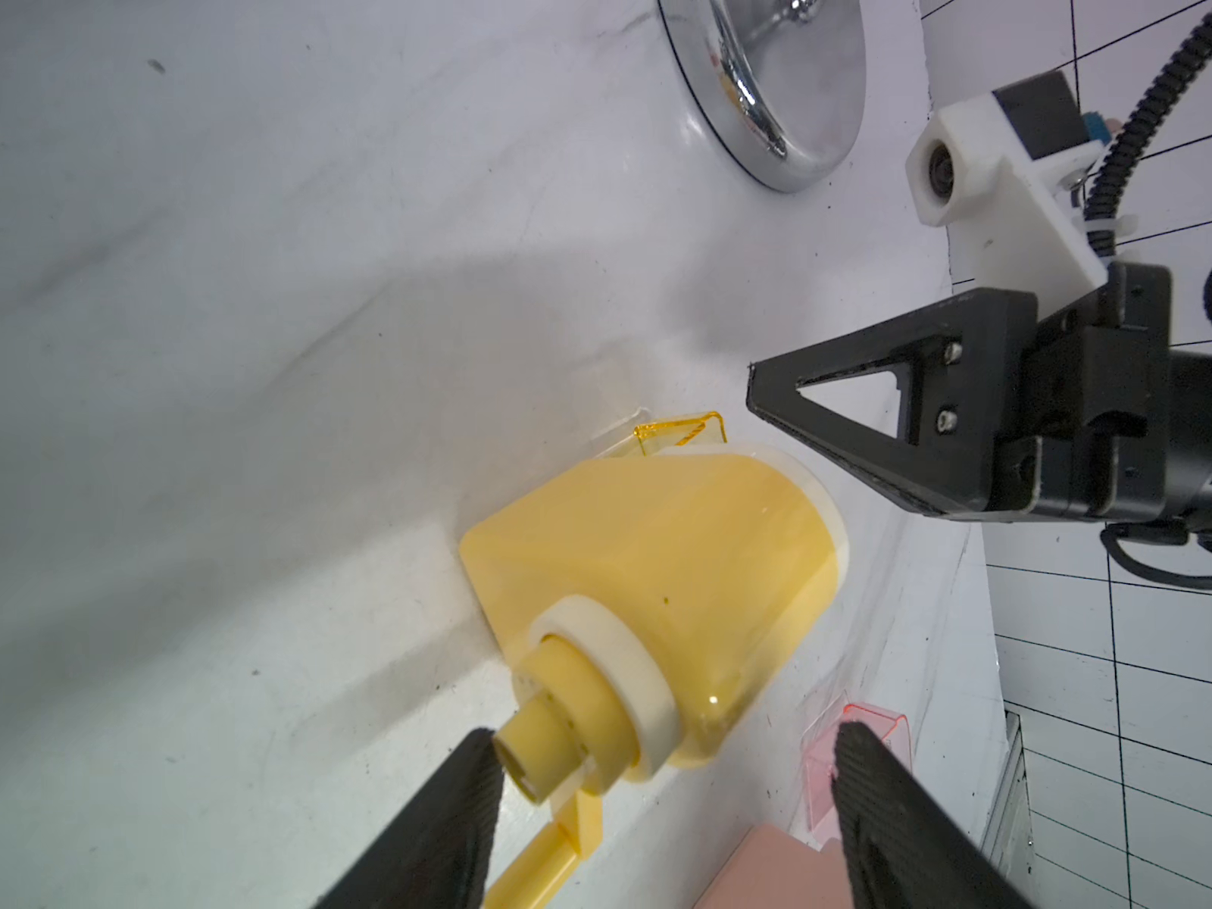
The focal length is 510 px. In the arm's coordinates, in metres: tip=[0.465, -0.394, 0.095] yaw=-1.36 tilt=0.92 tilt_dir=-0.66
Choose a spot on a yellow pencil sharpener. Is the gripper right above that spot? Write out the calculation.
Yellow pencil sharpener: pixel (652, 565)
Going straight down, the gripper lands at: (638, 742)
Error right in the image: about 0.002 m
Error up in the image: about 0.031 m
Image right, in the arm's axes = (cos(yaw), sin(yaw)) = (cos(-1.36), sin(-1.36)) = (0.209, -0.978)
Image up, in the arm's axes = (-sin(yaw), cos(yaw)) = (0.978, 0.209)
Move = error right * image right + error up * image up = 0.002 * (0.209, -0.978) + 0.031 * (0.978, 0.209) = (0.031, 0.005) m
New position = tip + move = (0.465, -0.394) + (0.031, 0.005) = (0.496, -0.389) m
Length of the move = sqrt(0.031^2 + 0.005^2) = 0.031 m
Lined up (within 0.02 m)? 0.031 >= 0.02, so no
